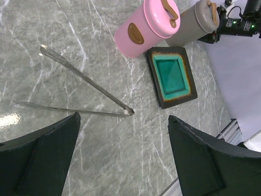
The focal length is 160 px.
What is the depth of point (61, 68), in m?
0.373
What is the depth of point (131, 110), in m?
0.457
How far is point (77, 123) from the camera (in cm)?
14.5
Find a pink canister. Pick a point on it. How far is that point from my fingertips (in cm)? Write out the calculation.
Where the fingertips would meet: at (123, 118), depth ≈ 14.9 cm
Pink canister: at (147, 26), depth ≈ 37.3 cm
Forward = object depth − fingertip depth = 37.3 − 14.9 = 22.4 cm
Right of the fingertips ≈ 4.7 cm
Down from the fingertips ≈ -18.7 cm
Straight-line distance = √(forward² + right² + down²) = √(22.4² + 4.7² + (-18.7)²) = 29.6 cm
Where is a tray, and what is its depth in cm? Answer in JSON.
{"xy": [171, 75], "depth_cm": 57.8}
